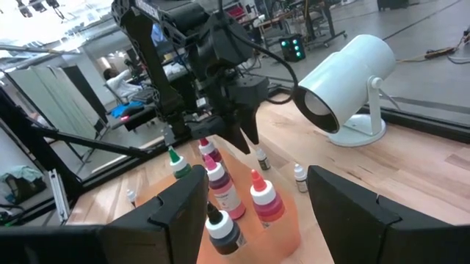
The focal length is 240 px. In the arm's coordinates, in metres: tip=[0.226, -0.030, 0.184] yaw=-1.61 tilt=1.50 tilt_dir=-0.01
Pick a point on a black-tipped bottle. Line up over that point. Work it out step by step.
Black-tipped bottle: pixel (225, 235)
Spot straight below the gripper: below the picture
Gap right in the picture ≈ -0.067 m
Gap up in the picture ≈ 0.091 m
Picture right, in the arm's axes = (cos(yaw), sin(yaw)) = (cos(-1.61), sin(-1.61)) = (-0.039, -0.999)
Picture up, in the arm's axes = (-sin(yaw), cos(yaw)) = (0.999, -0.039)
Move = gap right × picture right + gap up × picture up = -0.067 × (-0.039, -0.999) + 0.091 × (0.999, -0.039) = (0.094, 0.063) m
Target = tip + move = (0.226, -0.030) + (0.094, 0.063) = (0.320, 0.033) m
Distance to move = √(0.094² + 0.063²) = 0.113 m
Lined up before the move (within 0.02 m)? 0.113 ≥ 0.02, so no
